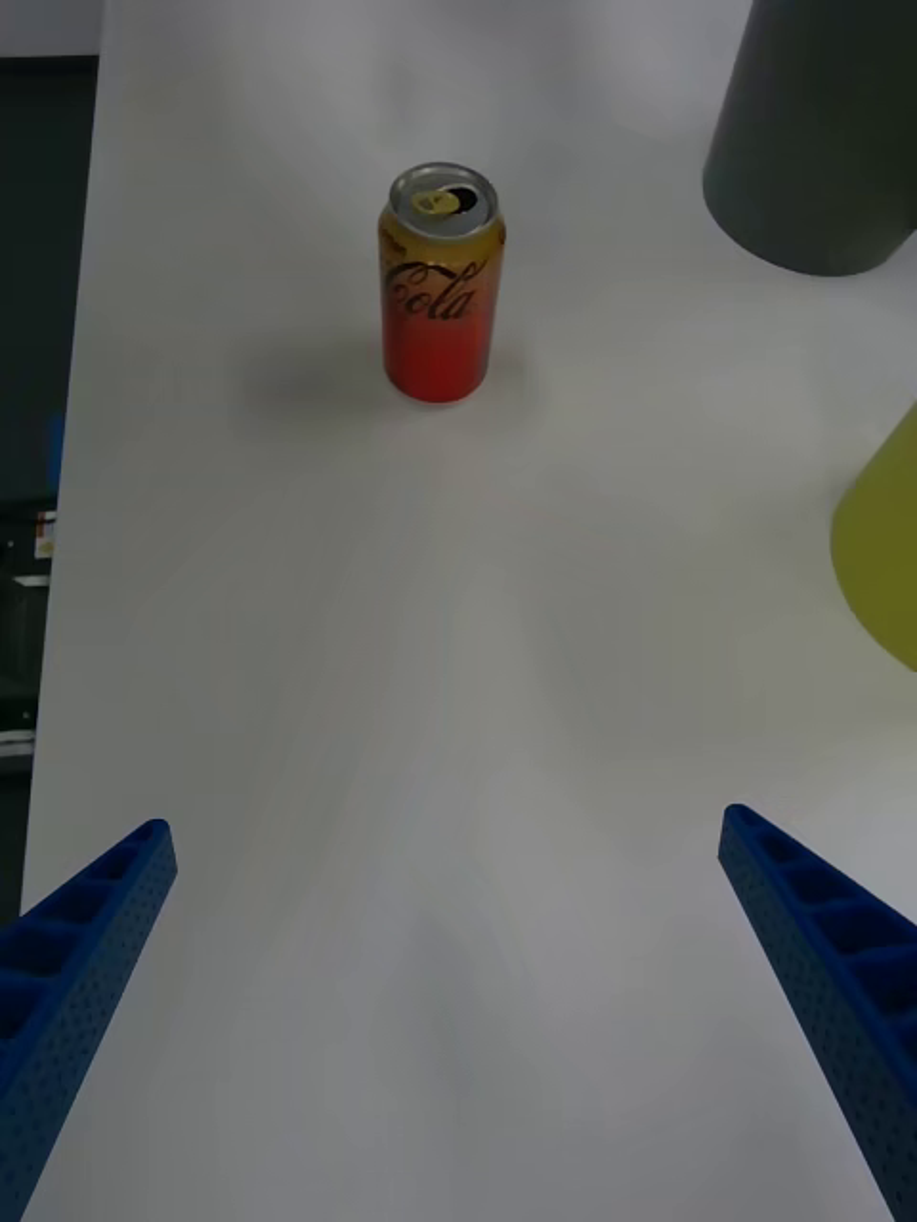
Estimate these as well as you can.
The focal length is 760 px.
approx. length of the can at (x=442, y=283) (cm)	12.7
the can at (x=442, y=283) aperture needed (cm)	6.2
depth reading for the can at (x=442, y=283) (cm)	37.3
